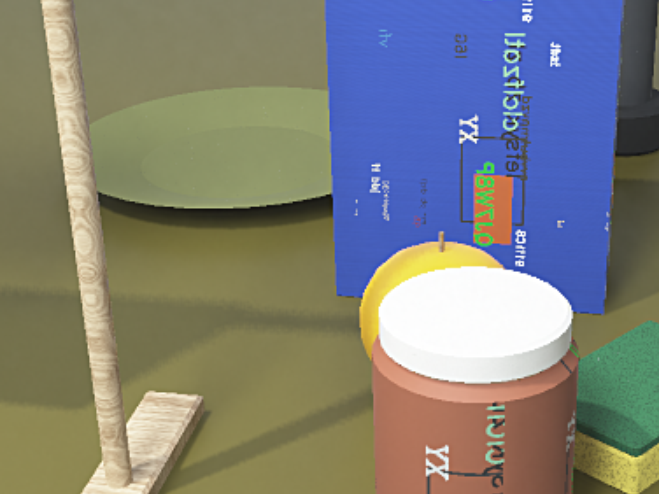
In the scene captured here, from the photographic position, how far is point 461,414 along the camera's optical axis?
0.509 metres

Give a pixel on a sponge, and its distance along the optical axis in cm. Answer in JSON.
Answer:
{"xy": [658, 403], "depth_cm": 61.5}

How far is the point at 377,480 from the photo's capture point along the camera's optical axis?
561 mm

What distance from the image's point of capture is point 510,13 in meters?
0.696

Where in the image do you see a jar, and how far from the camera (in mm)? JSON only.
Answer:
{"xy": [474, 421], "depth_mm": 510}

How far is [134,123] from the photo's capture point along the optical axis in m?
1.047

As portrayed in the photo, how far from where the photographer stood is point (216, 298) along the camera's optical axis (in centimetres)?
79.3

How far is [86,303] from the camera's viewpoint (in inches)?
21.97

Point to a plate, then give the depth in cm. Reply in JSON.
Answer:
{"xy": [216, 149], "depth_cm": 101.4}

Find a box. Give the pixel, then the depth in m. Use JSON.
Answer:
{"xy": [475, 86], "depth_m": 0.717}

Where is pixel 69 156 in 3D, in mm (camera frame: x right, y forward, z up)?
(-103, 530, 36)

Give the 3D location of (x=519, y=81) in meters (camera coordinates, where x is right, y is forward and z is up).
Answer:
(0.101, 0.710, 0.088)

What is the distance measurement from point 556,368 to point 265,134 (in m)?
0.557

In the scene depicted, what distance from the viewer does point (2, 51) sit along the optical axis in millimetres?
1299

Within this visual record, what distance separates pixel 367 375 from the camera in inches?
27.68
